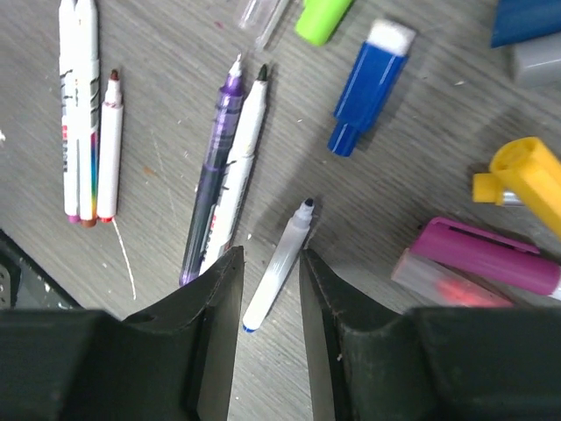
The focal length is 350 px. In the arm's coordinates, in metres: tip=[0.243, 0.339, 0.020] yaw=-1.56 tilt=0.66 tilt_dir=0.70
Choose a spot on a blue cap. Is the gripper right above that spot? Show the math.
Blue cap: pixel (345, 136)
Where the gripper would land: (275, 251)
Gap right in the picture ≈ 0.032 m
Gap up in the picture ≈ 0.054 m
Picture right, in the arm's axes = (cos(yaw), sin(yaw)) = (cos(-1.56), sin(-1.56)) = (0.011, -1.000)
Picture up, in the arm's axes = (-sin(yaw), cos(yaw)) = (1.000, 0.011)
Move = gap right × picture right + gap up × picture up = 0.032 × (0.011, -1.000) + 0.054 × (1.000, 0.011) = (0.054, -0.031) m
Goal = tip + move = (0.243, 0.339) + (0.054, -0.031) = (0.297, 0.308) m
Length of the move = √(0.054² + (-0.031)²) = 0.062 m
Lined up (within 0.02 m)? 0.062 ≥ 0.02, so no
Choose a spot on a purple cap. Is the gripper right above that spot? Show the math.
Purple cap: pixel (484, 253)
Where the gripper would land: (275, 251)
Gap right in the picture ≈ 0.077 m
Gap up in the picture ≈ 0.020 m
Picture right, in the arm's axes = (cos(yaw), sin(yaw)) = (cos(-1.56), sin(-1.56)) = (0.011, -1.000)
Picture up, in the arm's axes = (-sin(yaw), cos(yaw)) = (1.000, 0.011)
Move = gap right × picture right + gap up × picture up = 0.077 × (0.011, -1.000) + 0.020 × (1.000, 0.011) = (0.021, -0.077) m
Goal = tip + move = (0.243, 0.339) + (0.021, -0.077) = (0.264, 0.262) m
Length of the move = √(0.021² + (-0.077)²) = 0.080 m
Lined up (within 0.02 m)? 0.080 ≥ 0.02, so no
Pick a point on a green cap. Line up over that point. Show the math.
Green cap: pixel (322, 15)
Where the gripper would land: (275, 251)
Gap right in the picture ≈ 0.022 m
Gap up in the picture ≈ 0.090 m
Picture right, in the arm's axes = (cos(yaw), sin(yaw)) = (cos(-1.56), sin(-1.56)) = (0.011, -1.000)
Picture up, in the arm's axes = (-sin(yaw), cos(yaw)) = (1.000, 0.011)
Move = gap right × picture right + gap up × picture up = 0.022 × (0.011, -1.000) + 0.090 × (1.000, 0.011) = (0.090, -0.021) m
Goal = tip + move = (0.243, 0.339) + (0.090, -0.021) = (0.333, 0.318) m
Length of the move = √(0.090² + (-0.021)²) = 0.092 m
Lined up before moving (within 0.02 m)? 0.092 ≥ 0.02, so no
